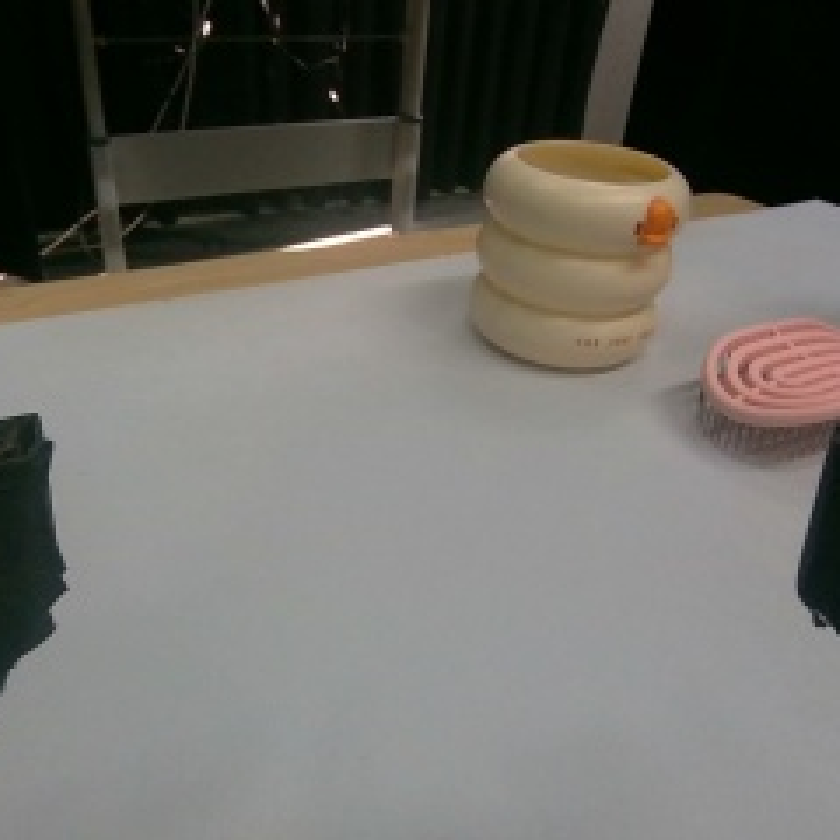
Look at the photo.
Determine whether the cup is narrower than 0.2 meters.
yes
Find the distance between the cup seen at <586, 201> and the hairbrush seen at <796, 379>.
It's about 0.126 meters.
